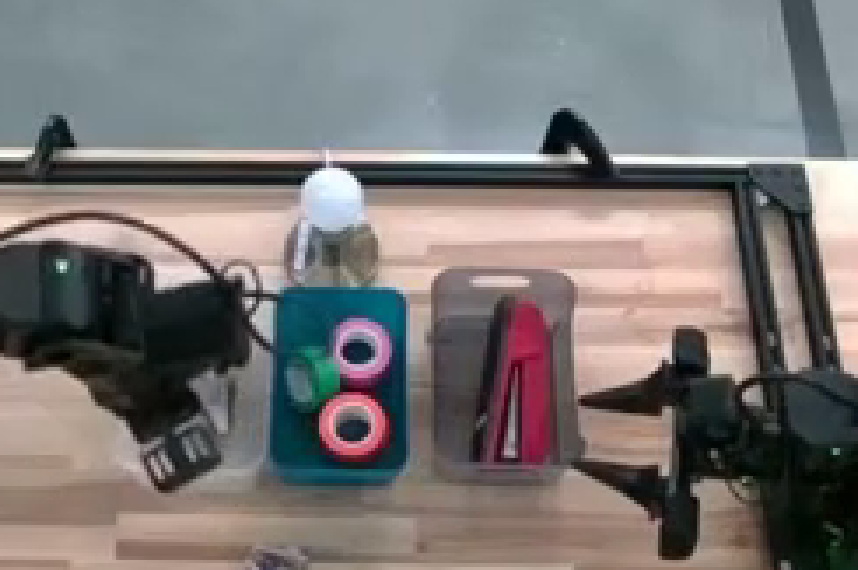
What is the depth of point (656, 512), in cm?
90.0
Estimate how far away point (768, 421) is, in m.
0.880
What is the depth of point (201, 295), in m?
0.749
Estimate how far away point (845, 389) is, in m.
0.803
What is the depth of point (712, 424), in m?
0.833
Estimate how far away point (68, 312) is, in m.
0.700
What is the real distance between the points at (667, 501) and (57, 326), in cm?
48.2
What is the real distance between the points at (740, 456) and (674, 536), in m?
0.081
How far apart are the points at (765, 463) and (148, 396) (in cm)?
48.2
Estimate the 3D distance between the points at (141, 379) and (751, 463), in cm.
47.7
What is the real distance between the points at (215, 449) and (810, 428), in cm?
43.4
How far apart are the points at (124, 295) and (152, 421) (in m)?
0.153
